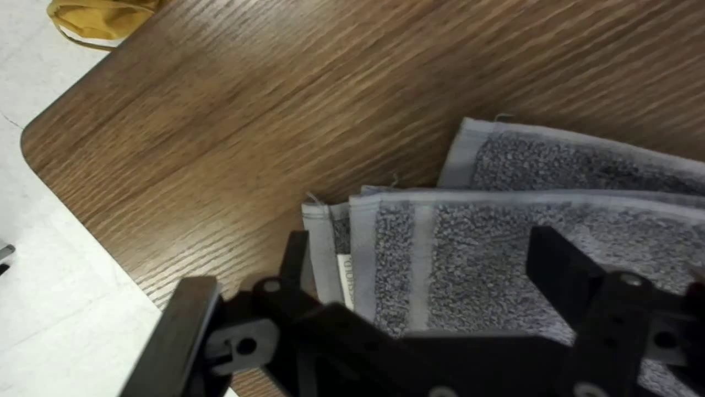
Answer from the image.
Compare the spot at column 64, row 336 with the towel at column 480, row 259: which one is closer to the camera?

The towel at column 480, row 259.

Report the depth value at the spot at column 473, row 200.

Around 17.8 cm.

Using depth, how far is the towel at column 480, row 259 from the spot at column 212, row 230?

Approximately 14.1 cm.

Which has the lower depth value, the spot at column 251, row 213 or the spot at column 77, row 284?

The spot at column 251, row 213, it seems.

